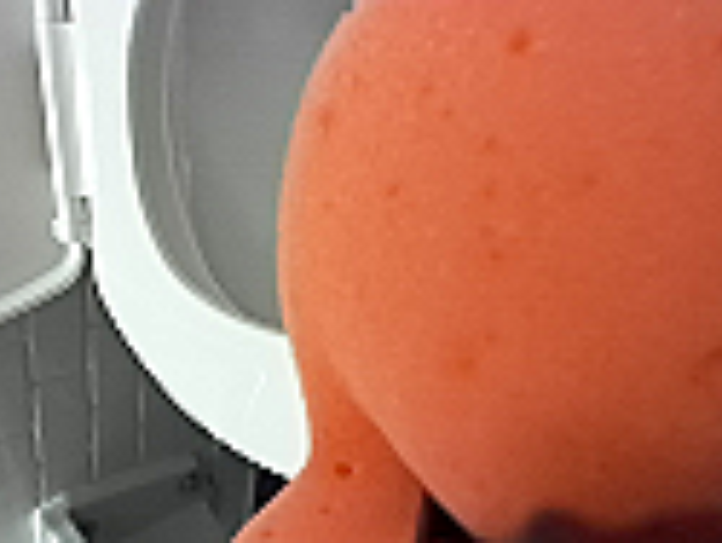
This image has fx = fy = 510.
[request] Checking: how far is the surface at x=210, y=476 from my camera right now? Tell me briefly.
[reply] Its depth is about 1.098 metres.
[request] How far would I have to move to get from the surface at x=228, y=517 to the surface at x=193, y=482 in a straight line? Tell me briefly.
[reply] Straight line: 0.187 metres.
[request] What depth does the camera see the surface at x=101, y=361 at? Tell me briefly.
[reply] Maybe 0.850 metres.
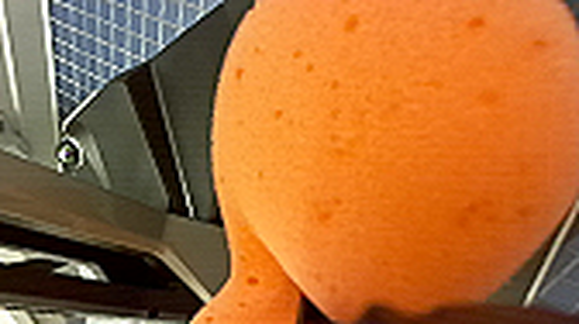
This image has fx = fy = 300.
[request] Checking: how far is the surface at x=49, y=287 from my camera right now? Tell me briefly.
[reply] Its depth is about 0.176 metres.
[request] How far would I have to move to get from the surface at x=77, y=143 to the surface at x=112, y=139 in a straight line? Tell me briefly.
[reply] Straight line: 0.079 metres.
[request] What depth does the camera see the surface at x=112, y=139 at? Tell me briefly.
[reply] Maybe 0.445 metres.
